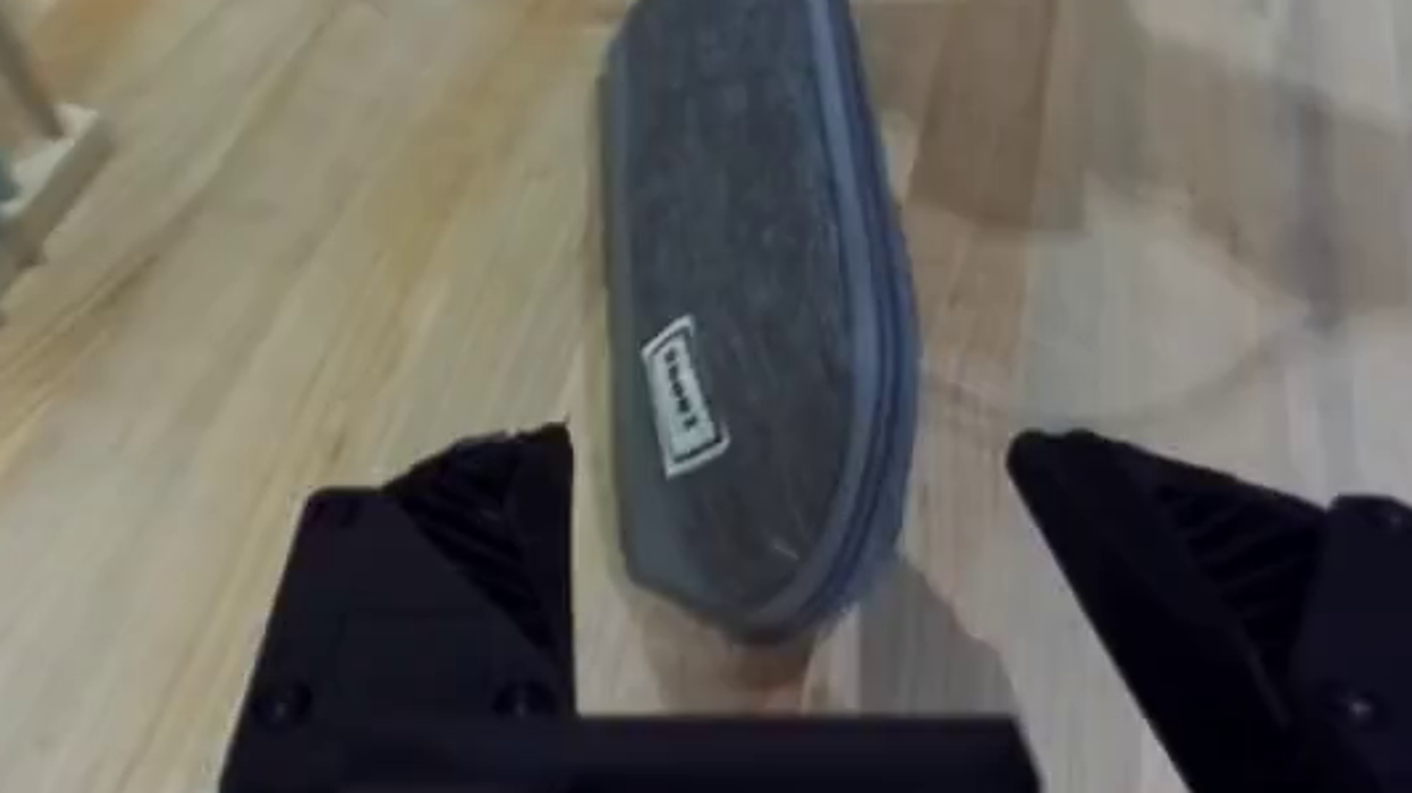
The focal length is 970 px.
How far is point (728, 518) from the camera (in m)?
0.238
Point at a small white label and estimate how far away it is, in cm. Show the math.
Pixel: (694, 436)
Edges: (660, 334), (699, 464)
Apparent size = sqrt((699 - 660)**2 + (464 - 334)**2) = 136 px
Physical size ~ 3.8 cm
Distance = focal length * physical size / apparent size = 970 * 3.8 / 136 = 27.1 cm
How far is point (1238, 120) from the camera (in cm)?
38.5
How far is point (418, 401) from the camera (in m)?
0.292
